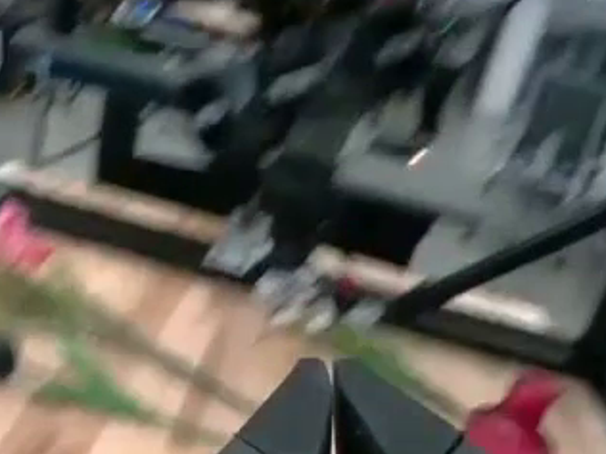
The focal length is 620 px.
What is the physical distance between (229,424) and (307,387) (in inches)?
15.78

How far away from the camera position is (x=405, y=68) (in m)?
0.453

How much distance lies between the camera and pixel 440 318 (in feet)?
2.299

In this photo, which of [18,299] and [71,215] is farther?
[71,215]

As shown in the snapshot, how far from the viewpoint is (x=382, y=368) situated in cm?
58.8

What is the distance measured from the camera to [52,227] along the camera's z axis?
26.75 inches

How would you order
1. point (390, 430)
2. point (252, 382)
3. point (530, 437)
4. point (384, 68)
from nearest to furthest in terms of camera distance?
point (390, 430)
point (530, 437)
point (384, 68)
point (252, 382)

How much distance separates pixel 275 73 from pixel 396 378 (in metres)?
0.302

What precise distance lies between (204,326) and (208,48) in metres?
0.750

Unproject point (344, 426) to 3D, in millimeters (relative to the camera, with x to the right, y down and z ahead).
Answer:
(6, 29, 88)

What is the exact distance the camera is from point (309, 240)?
0.669m

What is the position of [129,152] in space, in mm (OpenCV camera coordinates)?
(-431, -183, 1537)

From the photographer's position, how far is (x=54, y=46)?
3.210 feet

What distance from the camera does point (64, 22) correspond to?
1035 mm

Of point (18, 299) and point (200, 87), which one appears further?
point (18, 299)

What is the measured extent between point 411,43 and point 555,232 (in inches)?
11.72

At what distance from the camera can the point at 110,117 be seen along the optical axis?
1602 mm

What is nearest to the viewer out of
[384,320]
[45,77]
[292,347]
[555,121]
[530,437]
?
[530,437]

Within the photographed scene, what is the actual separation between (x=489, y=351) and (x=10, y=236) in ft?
1.680

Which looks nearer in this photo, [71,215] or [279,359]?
[279,359]

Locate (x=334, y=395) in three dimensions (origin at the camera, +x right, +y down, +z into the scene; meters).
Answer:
(0.005, 0.025, 0.089)

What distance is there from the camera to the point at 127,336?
1.765 ft

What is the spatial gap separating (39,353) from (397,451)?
1.556ft
